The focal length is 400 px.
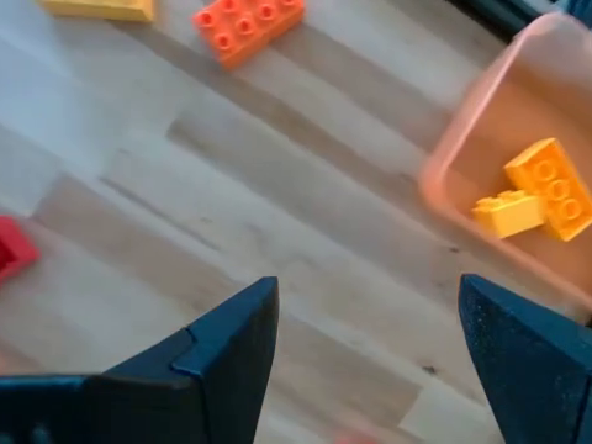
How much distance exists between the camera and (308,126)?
278 mm

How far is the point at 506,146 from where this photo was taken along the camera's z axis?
28.0 cm

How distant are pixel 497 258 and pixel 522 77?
0.132m

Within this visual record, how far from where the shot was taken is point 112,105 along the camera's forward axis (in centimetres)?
27.4

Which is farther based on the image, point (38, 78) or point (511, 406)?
point (38, 78)

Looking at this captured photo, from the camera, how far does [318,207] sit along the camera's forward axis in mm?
280

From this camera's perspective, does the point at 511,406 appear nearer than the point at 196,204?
Yes

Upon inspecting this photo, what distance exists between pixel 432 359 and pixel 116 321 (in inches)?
8.78

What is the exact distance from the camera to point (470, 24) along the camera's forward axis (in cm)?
27.7

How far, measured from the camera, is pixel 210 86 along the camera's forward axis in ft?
0.902

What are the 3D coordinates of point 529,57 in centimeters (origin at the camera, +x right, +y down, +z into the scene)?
(15.5, -10.9, 24.9)

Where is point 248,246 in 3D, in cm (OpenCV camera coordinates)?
(-3.2, 1.7, 28.0)

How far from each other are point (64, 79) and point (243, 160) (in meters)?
0.124

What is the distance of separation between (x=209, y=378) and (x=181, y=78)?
0.251 m

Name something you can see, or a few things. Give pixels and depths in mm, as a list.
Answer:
- pale orange bin [575, 123]: 277 mm

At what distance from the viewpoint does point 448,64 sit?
0.914 ft

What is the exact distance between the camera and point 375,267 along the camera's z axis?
0.283 m
